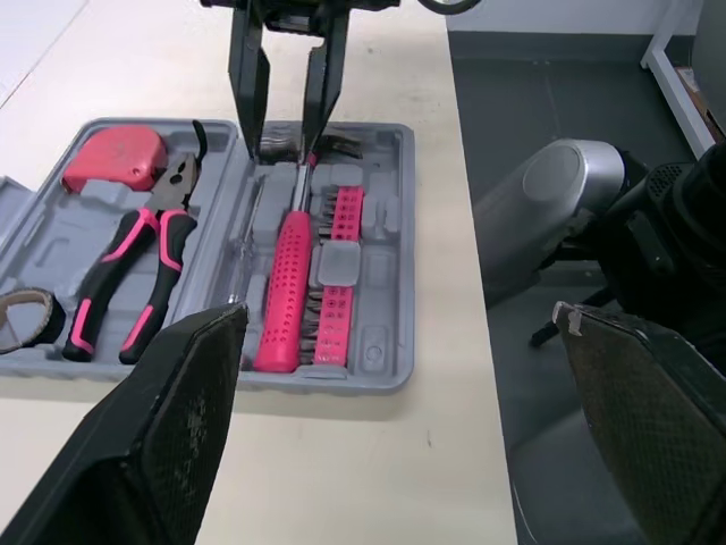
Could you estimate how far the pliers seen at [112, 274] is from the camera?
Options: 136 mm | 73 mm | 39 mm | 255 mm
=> 255 mm
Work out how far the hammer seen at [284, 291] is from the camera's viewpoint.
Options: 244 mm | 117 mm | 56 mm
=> 244 mm
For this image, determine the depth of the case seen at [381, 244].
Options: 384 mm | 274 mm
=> 274 mm
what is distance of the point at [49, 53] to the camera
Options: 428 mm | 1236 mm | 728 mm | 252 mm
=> 428 mm
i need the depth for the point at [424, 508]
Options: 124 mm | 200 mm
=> 200 mm
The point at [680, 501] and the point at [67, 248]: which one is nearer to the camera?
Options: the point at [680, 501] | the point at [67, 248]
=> the point at [680, 501]
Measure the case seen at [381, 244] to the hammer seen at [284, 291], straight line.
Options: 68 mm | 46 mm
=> 68 mm
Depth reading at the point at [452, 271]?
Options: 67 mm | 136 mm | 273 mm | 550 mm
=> 273 mm
